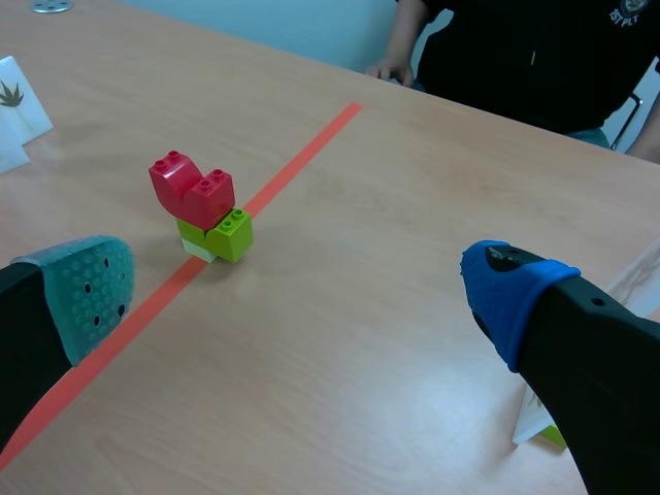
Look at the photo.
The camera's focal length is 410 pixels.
depth of the green brick at (x=230, y=237)
In cm, please. Just the number.
36.2

Is the green brick at (x=230, y=237) small enough across to fit a 11 cm opening?
yes

